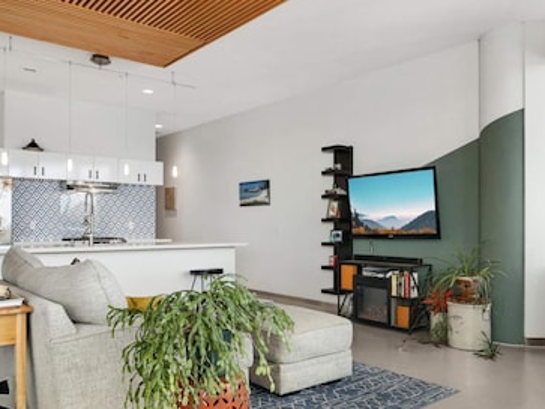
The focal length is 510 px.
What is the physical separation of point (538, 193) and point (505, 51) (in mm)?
1343

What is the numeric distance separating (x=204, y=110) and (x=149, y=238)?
7.42 ft

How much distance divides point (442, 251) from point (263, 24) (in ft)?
9.75

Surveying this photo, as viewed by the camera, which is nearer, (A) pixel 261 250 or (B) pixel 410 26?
(B) pixel 410 26

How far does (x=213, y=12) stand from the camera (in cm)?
382

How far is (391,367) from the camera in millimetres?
3967

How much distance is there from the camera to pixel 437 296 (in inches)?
194

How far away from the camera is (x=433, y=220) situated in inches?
214

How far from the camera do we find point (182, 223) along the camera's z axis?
9777 millimetres

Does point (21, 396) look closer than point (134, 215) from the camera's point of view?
Yes

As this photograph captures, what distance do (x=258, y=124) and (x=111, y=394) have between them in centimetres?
610

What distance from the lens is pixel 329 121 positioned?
678 centimetres

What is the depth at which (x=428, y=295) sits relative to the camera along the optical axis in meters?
5.36

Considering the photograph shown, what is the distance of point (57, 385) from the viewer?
7.20ft

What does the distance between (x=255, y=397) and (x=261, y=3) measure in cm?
271

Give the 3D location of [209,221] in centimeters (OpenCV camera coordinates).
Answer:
(-113, 32, 907)

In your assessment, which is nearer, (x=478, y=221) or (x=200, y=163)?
(x=478, y=221)

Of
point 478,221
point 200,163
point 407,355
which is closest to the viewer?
point 407,355

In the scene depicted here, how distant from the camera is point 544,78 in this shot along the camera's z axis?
4630 mm

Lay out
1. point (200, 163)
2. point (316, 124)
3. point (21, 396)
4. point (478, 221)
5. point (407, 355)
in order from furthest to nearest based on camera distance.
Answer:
point (200, 163) > point (316, 124) > point (478, 221) > point (407, 355) > point (21, 396)

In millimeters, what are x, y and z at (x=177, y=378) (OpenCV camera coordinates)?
(-361, 663, 1907)

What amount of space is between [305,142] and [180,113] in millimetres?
2489

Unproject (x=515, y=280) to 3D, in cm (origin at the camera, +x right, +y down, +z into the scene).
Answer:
(224, 70, 463)
